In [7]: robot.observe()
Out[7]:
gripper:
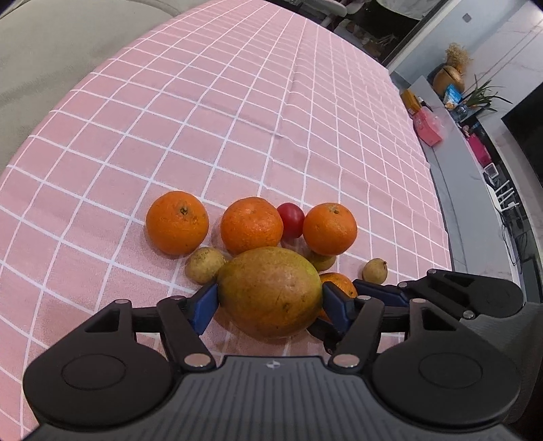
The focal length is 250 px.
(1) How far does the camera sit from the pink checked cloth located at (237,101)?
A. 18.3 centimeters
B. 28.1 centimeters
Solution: B
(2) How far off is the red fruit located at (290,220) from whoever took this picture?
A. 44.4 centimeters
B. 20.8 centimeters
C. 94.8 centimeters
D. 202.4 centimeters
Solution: B
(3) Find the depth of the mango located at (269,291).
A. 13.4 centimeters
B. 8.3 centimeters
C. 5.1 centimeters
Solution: A
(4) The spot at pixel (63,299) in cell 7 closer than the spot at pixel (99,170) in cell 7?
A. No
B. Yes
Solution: B
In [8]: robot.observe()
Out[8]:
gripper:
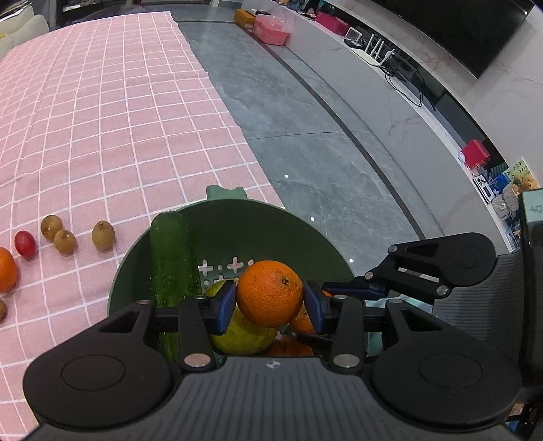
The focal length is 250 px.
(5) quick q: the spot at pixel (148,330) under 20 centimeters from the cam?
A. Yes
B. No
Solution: A
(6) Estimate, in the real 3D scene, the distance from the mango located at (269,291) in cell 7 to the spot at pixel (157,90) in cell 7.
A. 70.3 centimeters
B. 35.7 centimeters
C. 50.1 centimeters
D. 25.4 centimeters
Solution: D
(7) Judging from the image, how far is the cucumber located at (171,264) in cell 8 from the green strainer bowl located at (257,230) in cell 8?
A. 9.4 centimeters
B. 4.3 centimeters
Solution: A
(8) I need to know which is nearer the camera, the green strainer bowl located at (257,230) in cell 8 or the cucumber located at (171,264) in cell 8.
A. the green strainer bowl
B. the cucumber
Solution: B
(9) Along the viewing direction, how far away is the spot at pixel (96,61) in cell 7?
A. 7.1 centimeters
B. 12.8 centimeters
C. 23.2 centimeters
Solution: C
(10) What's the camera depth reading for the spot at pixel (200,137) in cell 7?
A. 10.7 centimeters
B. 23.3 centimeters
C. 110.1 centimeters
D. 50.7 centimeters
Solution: B
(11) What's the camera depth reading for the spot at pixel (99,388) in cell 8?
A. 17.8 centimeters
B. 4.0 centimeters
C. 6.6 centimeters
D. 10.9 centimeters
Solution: B
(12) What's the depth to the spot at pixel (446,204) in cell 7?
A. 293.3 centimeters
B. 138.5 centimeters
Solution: B
